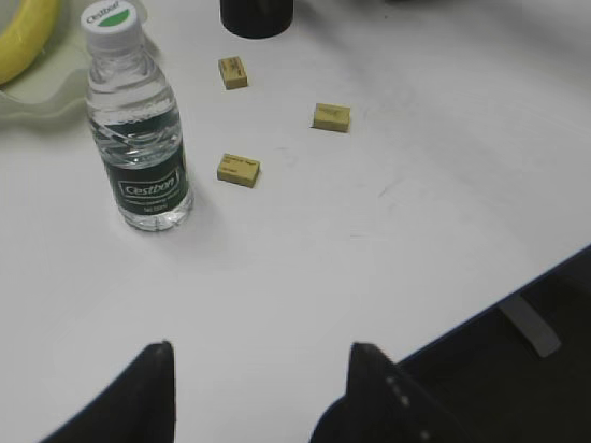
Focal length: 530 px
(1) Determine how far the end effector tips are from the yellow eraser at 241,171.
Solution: 328 mm
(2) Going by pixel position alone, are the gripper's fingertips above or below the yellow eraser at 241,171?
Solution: below
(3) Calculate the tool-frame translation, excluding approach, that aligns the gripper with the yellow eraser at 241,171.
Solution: 10 mm left, 29 mm down
